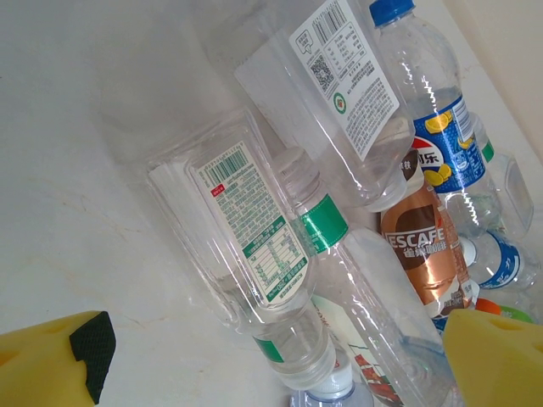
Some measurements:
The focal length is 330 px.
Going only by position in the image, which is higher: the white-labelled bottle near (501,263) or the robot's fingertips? the white-labelled bottle near (501,263)
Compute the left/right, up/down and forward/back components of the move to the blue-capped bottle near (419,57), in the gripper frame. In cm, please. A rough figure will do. right by 11 cm; up by 6 cm; forward by 22 cm
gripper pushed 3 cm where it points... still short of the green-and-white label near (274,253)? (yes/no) yes
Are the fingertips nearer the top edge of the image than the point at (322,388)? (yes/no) yes
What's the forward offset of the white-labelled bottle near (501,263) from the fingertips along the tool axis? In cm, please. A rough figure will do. approx. 19 cm
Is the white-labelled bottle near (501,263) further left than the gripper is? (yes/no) no
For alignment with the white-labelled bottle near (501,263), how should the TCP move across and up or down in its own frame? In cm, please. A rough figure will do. right by 22 cm; down by 12 cm
